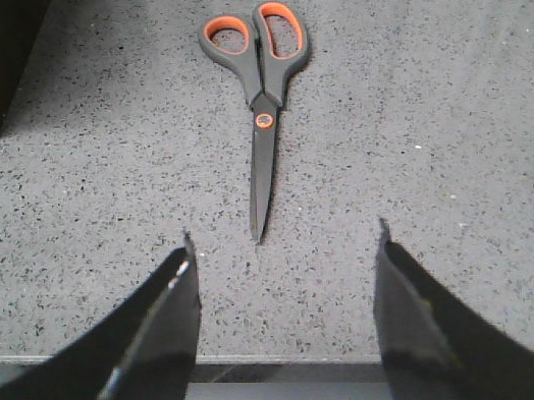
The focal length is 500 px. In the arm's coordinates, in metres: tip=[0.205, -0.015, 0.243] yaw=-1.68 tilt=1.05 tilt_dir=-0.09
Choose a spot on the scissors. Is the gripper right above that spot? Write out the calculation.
Scissors: pixel (259, 84)
Going straight down, the gripper lands: below the image
Gap right in the image ≈ -0.019 m
Gap up in the image ≈ 0.190 m
Image right, in the arm's axes = (cos(yaw), sin(yaw)) = (cos(-1.68), sin(-1.68)) = (-0.109, -0.994)
Image up, in the arm's axes = (-sin(yaw), cos(yaw)) = (0.994, -0.109)
Move = gap right * image right + gap up * image up = -0.019 * (-0.109, -0.994) + 0.190 * (0.994, -0.109) = (0.191, -0.002) m
Goal = tip + move = (0.205, -0.015) + (0.191, -0.002) = (0.396, -0.017) m
Length of the move = sqrt(0.191^2 + (-0.002)^2) = 0.191 m
Lined up (within 0.02 m)? 0.191 >= 0.02, so no
